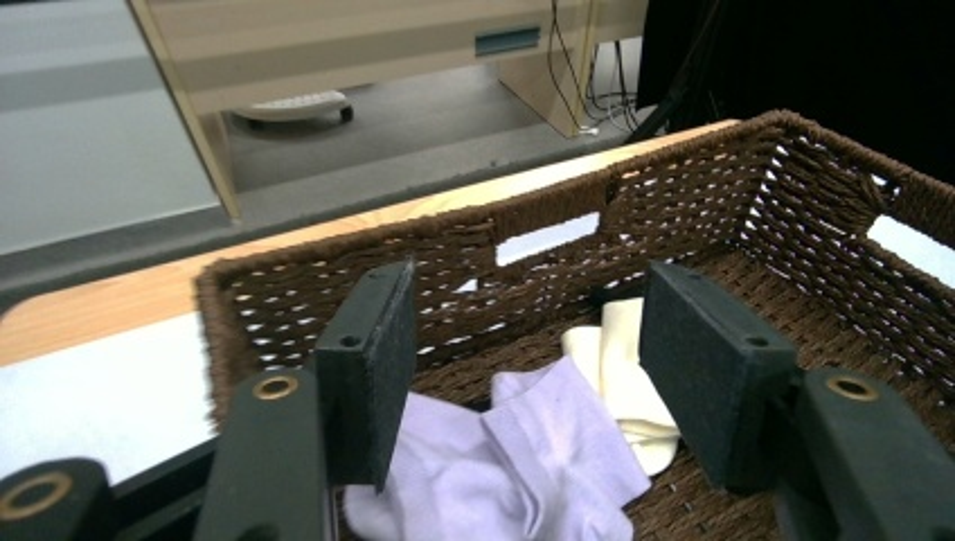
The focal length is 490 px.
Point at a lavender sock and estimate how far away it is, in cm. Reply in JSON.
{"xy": [530, 449], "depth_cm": 23.8}
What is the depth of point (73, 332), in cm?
36.5
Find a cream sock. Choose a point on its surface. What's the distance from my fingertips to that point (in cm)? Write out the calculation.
Where the fingertips would meet: at (519, 303), depth ≈ 11.4 cm
Cream sock: at (625, 373), depth ≈ 29.3 cm
Forward = object depth - fingertip depth = 29.3 - 11.4 = 17.9 cm
Right of the fingertips ≈ 7.9 cm
Down from the fingertips ≈ 5.4 cm
Distance = √(forward² + right² + down²) = √(17.9² + 7.9² + 5.4²) = 20.3 cm
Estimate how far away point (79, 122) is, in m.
1.134
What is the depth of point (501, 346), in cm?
33.6
